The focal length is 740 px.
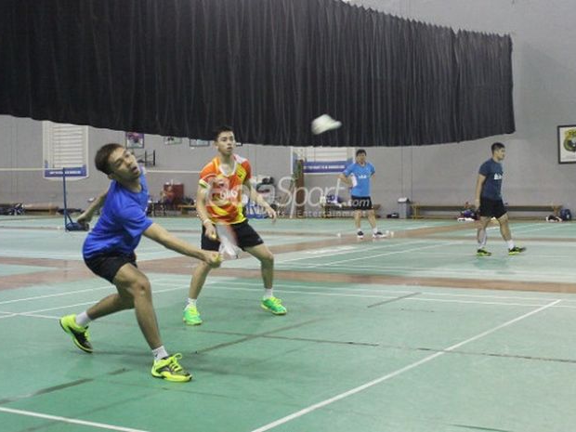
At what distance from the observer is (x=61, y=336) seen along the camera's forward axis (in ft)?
23.6

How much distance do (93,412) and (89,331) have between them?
2.95 m

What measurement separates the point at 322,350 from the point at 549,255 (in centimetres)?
939

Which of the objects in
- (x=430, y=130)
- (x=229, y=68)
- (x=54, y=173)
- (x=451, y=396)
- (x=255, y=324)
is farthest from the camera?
(x=54, y=173)

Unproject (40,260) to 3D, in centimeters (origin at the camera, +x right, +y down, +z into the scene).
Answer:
(-489, 88, 1462)

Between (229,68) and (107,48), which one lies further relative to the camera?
(229,68)

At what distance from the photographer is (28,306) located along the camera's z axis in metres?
9.06

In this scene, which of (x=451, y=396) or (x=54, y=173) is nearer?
(x=451, y=396)

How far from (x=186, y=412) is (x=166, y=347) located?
2.05 metres

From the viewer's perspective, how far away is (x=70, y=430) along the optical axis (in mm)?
4248

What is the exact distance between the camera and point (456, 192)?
29440 mm

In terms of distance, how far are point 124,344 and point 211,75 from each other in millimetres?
5581

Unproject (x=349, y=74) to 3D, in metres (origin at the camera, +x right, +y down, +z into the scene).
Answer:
(1.23, -2.81, 14.77)

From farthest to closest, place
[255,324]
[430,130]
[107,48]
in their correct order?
1. [430,130]
2. [107,48]
3. [255,324]

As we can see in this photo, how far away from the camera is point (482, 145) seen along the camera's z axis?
28.7 m

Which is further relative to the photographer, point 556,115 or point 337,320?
point 556,115

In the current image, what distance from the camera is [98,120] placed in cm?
950

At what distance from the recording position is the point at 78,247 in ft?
58.3

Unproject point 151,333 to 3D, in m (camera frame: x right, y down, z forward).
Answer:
(-1.03, 0.90, 5.62)

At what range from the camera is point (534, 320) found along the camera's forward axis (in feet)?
25.0

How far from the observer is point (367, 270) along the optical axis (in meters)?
12.4

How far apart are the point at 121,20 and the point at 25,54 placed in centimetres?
161

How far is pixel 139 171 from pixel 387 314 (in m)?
3.56
